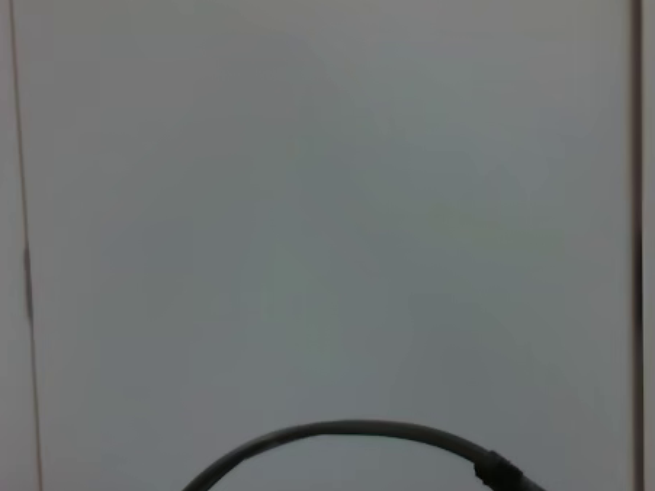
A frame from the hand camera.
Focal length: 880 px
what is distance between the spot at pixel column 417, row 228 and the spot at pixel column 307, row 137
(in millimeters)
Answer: 78 mm
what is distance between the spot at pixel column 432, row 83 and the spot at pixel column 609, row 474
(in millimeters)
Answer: 197 mm
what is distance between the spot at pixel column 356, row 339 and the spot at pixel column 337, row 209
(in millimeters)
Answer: 67 mm
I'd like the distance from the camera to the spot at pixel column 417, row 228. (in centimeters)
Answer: 43 cm
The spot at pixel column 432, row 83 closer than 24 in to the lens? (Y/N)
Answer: Y
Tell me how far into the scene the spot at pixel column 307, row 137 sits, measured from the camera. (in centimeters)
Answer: 46 cm
